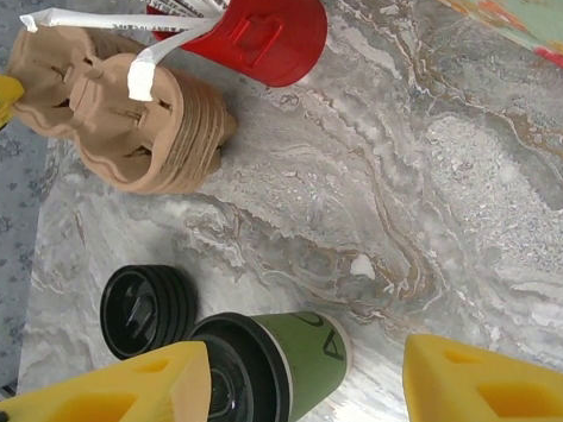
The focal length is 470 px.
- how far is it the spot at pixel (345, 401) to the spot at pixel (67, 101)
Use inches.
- 15.4 inches
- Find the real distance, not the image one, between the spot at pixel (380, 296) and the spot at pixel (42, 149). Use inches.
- 24.2 inches
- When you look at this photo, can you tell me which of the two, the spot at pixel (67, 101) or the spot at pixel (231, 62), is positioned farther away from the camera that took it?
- the spot at pixel (67, 101)
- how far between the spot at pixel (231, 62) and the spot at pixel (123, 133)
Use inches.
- 5.9 inches
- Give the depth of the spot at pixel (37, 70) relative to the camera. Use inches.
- 18.6 inches
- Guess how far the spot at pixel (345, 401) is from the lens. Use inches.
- 14.6 inches
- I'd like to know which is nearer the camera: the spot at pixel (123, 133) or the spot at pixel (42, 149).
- the spot at pixel (123, 133)
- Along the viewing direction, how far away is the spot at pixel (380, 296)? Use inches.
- 14.0 inches
